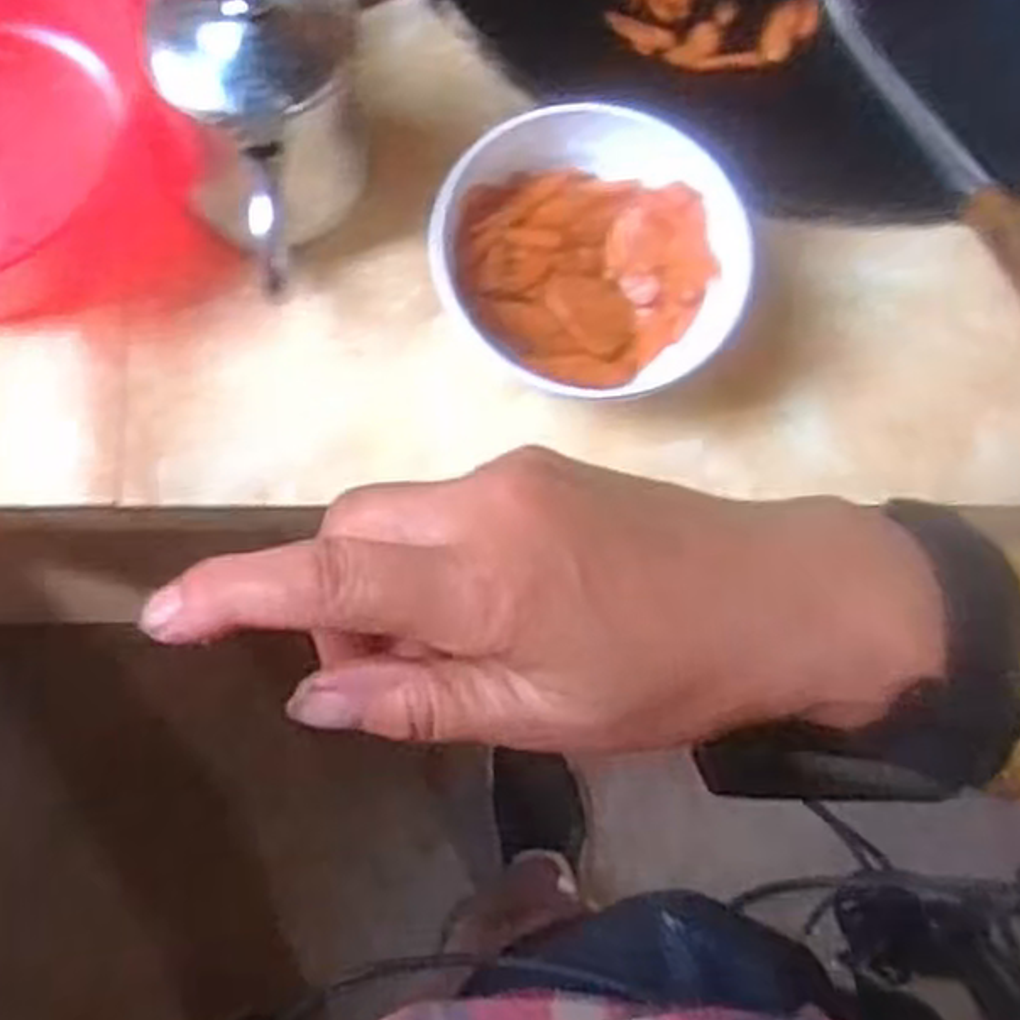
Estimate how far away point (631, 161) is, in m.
0.55
